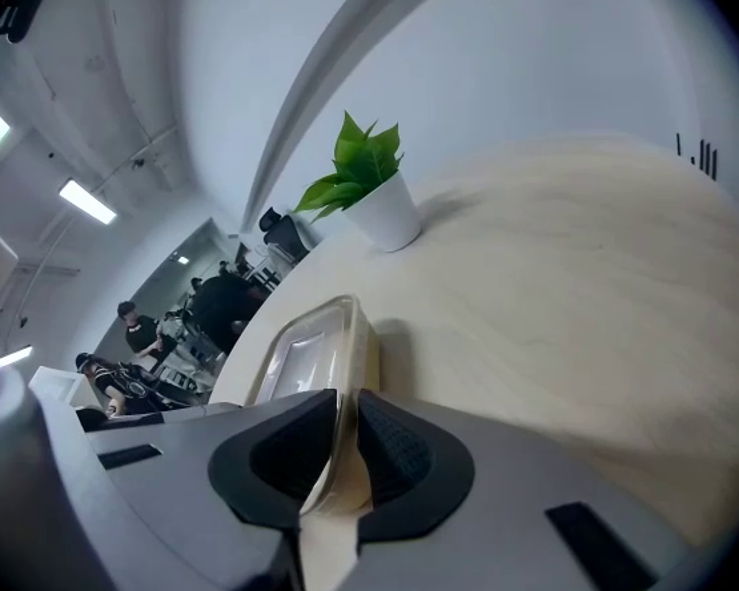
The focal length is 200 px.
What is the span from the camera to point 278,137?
3.904 ft

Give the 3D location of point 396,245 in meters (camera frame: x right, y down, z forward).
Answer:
(0.041, -0.076, 0.299)

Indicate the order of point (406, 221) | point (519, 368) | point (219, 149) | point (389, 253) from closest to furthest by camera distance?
point (519, 368)
point (406, 221)
point (389, 253)
point (219, 149)

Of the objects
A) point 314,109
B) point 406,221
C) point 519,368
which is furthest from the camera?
point 314,109

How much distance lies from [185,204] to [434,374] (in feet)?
15.12

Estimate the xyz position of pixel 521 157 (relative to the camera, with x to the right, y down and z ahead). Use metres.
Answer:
(0.267, -0.233, 0.262)

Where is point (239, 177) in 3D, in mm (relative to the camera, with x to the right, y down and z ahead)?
(-1422, -1302, 1746)

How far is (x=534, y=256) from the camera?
0.14 metres

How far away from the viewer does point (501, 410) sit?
93 mm

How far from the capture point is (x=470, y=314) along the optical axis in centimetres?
15.3

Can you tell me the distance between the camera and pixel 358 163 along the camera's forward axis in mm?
228

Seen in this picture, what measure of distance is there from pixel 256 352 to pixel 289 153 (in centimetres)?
164.3

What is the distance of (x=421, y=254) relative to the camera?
0.26 m

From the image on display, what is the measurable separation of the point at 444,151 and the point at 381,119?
362mm

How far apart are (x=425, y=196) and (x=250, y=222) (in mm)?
3422

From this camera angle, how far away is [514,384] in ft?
0.33

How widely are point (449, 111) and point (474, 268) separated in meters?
0.93

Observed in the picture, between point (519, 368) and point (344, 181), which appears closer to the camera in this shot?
point (519, 368)

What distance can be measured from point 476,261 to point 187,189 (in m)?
4.69

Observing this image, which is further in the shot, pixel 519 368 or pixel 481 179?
pixel 481 179

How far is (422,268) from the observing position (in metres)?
0.24

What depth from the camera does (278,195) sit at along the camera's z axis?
6.232 feet

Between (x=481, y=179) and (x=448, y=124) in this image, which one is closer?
(x=481, y=179)
